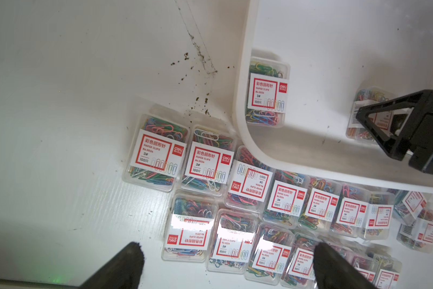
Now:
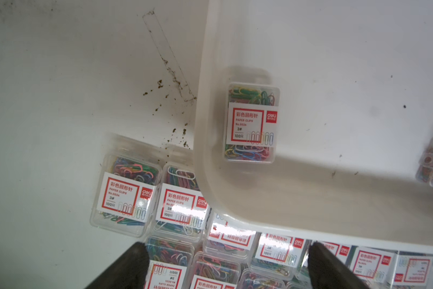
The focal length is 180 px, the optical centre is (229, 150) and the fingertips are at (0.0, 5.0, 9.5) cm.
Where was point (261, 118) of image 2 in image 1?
[275, 88]
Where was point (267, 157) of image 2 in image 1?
[277, 123]
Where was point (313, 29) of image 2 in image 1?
[310, 23]
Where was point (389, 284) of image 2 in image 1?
[365, 228]
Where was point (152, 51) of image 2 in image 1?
[180, 26]
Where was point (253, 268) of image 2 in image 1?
[265, 221]
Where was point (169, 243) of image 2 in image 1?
[195, 200]
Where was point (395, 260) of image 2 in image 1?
[369, 208]
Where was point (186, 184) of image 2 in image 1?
[211, 144]
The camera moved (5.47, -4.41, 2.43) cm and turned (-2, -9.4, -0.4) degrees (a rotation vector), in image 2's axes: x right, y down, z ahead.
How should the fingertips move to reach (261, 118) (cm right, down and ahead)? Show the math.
Match in image 1: (275, 88)
Lens distortion: small
Corrected for the turn = (275, 88) rotated by (2, 9.4, 0.4) degrees = (310, 77)
Parallax in x = 310 - 261 = 49 px
Pixels from centre = 310 - 229 = 81 px
Depth = (focal length · move right - pixels from centre · move ahead) / parallax = (180 · 5.47 - 81 · 2.43) / 49 = (984.6 - 196.83) / 49 = 787.77 / 49 = 16.1 cm
Right of the camera ≈ 2.9 cm
Down from the camera ≈ -2.7 cm
Offset = (right, down, depth) - fingertips = (2.9, -2.7, 16.1) - (0.0, 5.0, 9.5) = (2.9, -7.7, 6.6) cm
Is that point where the fingertips would close? no
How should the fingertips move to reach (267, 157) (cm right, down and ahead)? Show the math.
Match in image 1: (277, 123)
Lens distortion: small
Corrected for the turn = (277, 123) rotated by (2, 9.4, 0.4) degrees = (311, 115)
Parallax in x = 311 - 267 = 44 px
Pixels from centre = 311 - 229 = 82 px
Depth = (focal length · move right - pixels from centre · move ahead) / parallax = (180 · 5.47 - 82 · 2.43) / 44 = (984.6 - 199.26) / 44 = 785.34 / 44 = 17.8 cm
Right of the camera = (x - centre x) · depth / focal length = (267 - 229) · 17.8 / 180 = 3.8 cm
Down from the camera = (y - centre y) · depth / focal length = (157 - 150) · 17.8 / 180 = 0.7 cm
Offset = (right, down, depth) - fingertips = (3.8, 0.7, 17.8) - (0.0, 5.0, 9.5) = (3.8, -4.3, 8.3) cm
Is that point where the fingertips would close? no
